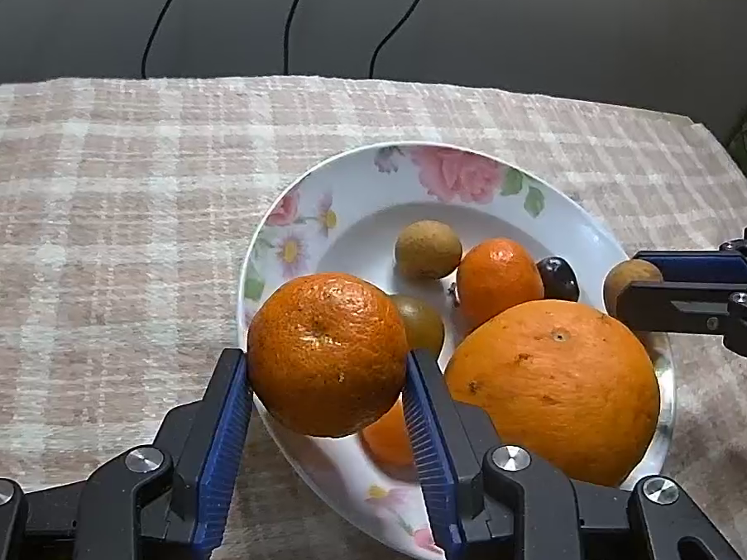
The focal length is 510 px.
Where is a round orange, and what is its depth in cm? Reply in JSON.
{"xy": [326, 345], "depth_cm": 10.4}
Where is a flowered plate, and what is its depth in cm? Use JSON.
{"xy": [339, 217], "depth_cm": 20.1}
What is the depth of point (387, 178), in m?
0.22
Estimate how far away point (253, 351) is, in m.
0.11
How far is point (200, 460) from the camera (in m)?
0.08
